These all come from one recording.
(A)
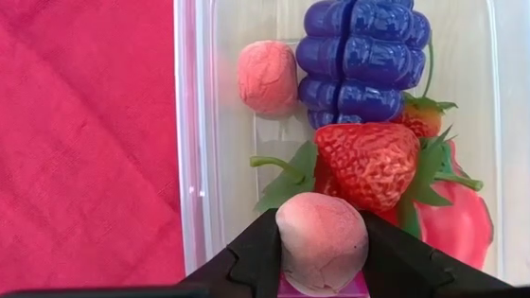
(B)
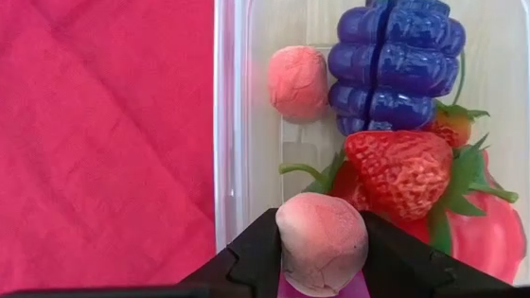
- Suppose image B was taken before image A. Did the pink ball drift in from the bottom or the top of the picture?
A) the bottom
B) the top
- B
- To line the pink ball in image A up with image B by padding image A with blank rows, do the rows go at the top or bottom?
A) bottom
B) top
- A
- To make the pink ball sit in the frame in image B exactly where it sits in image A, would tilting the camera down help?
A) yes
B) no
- B
